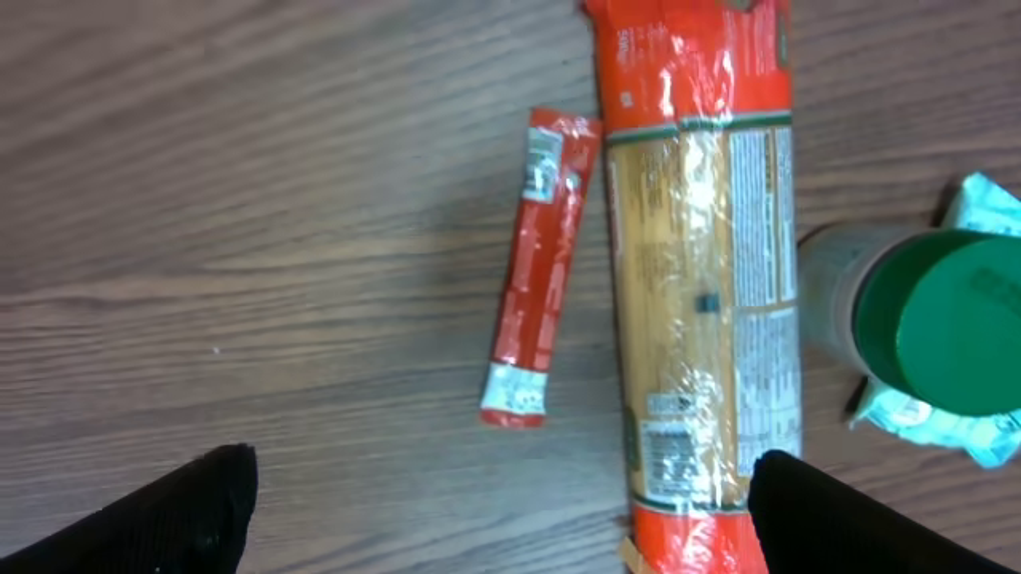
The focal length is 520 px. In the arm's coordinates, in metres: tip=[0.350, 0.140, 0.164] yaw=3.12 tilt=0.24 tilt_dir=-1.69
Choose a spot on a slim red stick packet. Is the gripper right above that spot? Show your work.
Slim red stick packet: pixel (535, 287)
Going straight down, the gripper lands at: (500, 293)
Gap right in the picture ~ 0.017 m
Gap up in the picture ~ 0.004 m
Picture right, in the arm's axes = (cos(yaw), sin(yaw)) = (cos(3.12), sin(3.12)) = (-1.000, 0.022)
Picture up, in the arm's axes = (-sin(yaw), cos(yaw)) = (-0.022, -1.000)
Move = gap right * picture right + gap up * picture up = 0.017 * (-1.000, 0.022) + 0.004 * (-0.022, -1.000) = (-0.017, -0.004) m
New position = tip + move = (0.350, 0.140) + (-0.017, -0.004) = (0.333, 0.136) m
Distance to move = sqrt((-0.017)**2 + (-0.004)**2) = 0.017 m
Lined up (within 0.02 m)? 0.017 < 0.02, so yes
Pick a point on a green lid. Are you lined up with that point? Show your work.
Green lid: pixel (942, 334)
Going straight down, the gripper lands at: (500, 293)
Gap right in the picture ~ 0.154 m
Gap up in the picture ~ 0.003 m
Picture right, in the arm's axes = (cos(yaw), sin(yaw)) = (cos(3.12), sin(3.12)) = (-1.000, 0.022)
Picture up, in the arm's axes = (-sin(yaw), cos(yaw)) = (-0.022, -1.000)
Move = gap right * picture right + gap up * picture up = 0.154 * (-1.000, 0.022) + 0.003 * (-0.022, -1.000) = (-0.154, 0.000) m
New position = tip + move = (0.350, 0.140) + (-0.154, 0.000) = (0.196, 0.140) m
Distance to move = sqrt((-0.154)**2 + 0.000**2) = 0.154 m
Lined up (within 0.02 m)? 0.154 >= 0.02, so no
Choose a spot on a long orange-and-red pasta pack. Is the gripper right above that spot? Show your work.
Long orange-and-red pasta pack: pixel (701, 273)
Going straight down, the gripper lands at: (500, 293)
Gap right in the picture ~ 0.088 m
Gap up in the picture ~ 0.016 m
Picture right, in the arm's axes = (cos(yaw), sin(yaw)) = (cos(3.12), sin(3.12)) = (-1.000, 0.022)
Picture up, in the arm's axes = (-sin(yaw), cos(yaw)) = (-0.022, -1.000)
Move = gap right * picture right + gap up * picture up = 0.088 * (-1.000, 0.022) + 0.016 * (-0.022, -1.000) = (-0.088, -0.014) m
New position = tip + move = (0.350, 0.140) + (-0.088, -0.014) = (0.262, 0.126) m
Distance to move = sqrt((-0.088)**2 + (-0.014)**2) = 0.089 m
Lined up (within 0.02 m)? 0.089 >= 0.02, so no
